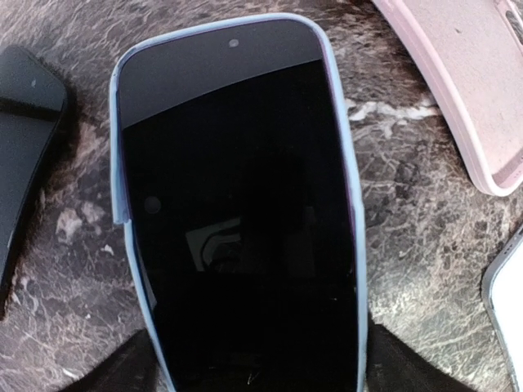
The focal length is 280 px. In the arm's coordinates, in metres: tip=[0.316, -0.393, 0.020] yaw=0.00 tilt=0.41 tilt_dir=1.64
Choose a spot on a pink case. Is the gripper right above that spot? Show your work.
Pink case: at (463, 45)
Where the gripper would land: (261, 345)
Error right in the image ≈ 0.083 m
Error up in the image ≈ 0.113 m
Image right, in the arm's axes = (cos(yaw), sin(yaw)) = (cos(0.00), sin(0.00)) = (1.000, 0.000)
Image up, in the arm's axes = (-sin(yaw), cos(yaw)) = (0.000, 1.000)
Move = error right × image right + error up × image up = 0.083 × (1.000, 0.000) + 0.113 × (0.000, 1.000) = (0.083, 0.113) m
Target = tip + move = (0.316, -0.393) + (0.083, 0.113) = (0.399, -0.280) m
Distance to move = √(0.083² + 0.113²) = 0.140 m
Lined up (within 0.02 m)? 0.140 ≥ 0.02, so no
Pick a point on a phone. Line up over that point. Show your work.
Phone: at (239, 207)
Where the gripper would land: (261, 345)
Error right in the image ≈ -0.007 m
Error up in the image ≈ 0.051 m
Image right, in the arm's axes = (cos(yaw), sin(yaw)) = (cos(0.00), sin(0.00)) = (1.000, 0.000)
Image up, in the arm's axes = (-sin(yaw), cos(yaw)) = (0.000, 1.000)
Move = error right × image right + error up × image up = -0.007 × (1.000, 0.000) + 0.051 × (0.000, 1.000) = (-0.007, 0.051) m
Target = tip + move = (0.316, -0.393) + (-0.007, 0.051) = (0.309, -0.342) m
Distance to move = √((-0.007)² + 0.051²) = 0.051 m
Lined up before the move (within 0.02 m)? 0.051 ≥ 0.02, so no
